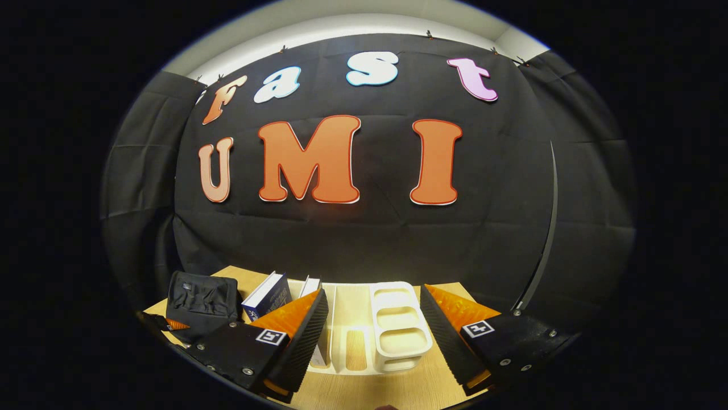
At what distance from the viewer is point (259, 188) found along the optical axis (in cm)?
55.8

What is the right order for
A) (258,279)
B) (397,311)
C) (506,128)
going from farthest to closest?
(258,279) > (506,128) > (397,311)

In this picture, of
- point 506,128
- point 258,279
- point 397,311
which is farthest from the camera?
point 258,279

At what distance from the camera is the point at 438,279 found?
0.633m

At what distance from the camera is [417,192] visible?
0.533 m

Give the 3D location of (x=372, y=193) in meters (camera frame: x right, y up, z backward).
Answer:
(0.020, 0.055, -0.543)

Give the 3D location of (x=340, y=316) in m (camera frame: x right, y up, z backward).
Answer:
(-0.064, -0.309, -0.391)

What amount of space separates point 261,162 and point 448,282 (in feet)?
2.838

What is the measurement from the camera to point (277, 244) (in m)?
0.625

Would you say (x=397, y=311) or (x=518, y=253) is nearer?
(x=397, y=311)

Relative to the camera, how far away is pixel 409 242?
587 millimetres

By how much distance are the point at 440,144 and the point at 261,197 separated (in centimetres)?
61.8

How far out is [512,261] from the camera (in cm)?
57.2

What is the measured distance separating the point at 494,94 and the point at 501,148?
0.268m

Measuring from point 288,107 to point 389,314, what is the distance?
0.730 m

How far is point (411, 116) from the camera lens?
48.1 centimetres

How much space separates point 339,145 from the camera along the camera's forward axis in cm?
50.7

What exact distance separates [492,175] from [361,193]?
0.456 m

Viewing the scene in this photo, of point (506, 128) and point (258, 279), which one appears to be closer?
point (506, 128)

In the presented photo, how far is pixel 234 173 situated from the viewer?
54.9cm

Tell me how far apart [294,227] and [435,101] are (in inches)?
26.64

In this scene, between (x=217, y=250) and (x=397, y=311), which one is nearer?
(x=397, y=311)

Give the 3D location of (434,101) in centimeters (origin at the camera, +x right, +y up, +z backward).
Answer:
(22.3, 39.7, -46.6)
